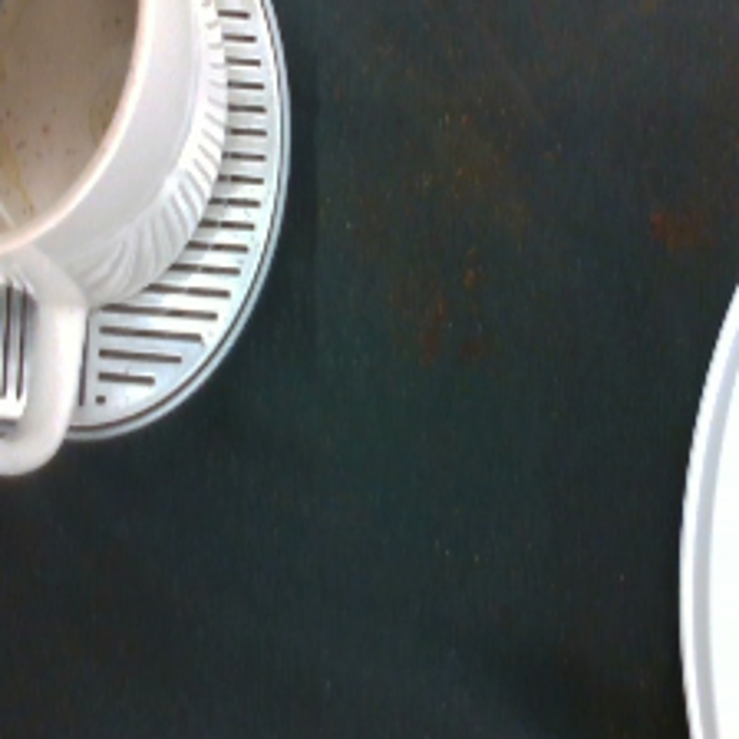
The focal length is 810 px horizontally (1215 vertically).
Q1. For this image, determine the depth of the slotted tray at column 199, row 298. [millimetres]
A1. 296mm.

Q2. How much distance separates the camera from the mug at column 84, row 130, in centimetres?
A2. 29.1cm.

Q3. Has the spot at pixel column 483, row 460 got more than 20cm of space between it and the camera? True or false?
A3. True.

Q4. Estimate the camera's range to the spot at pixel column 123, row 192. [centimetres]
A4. 22.8cm.

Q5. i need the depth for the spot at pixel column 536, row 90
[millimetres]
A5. 324mm.

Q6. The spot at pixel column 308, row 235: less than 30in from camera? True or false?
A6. True.

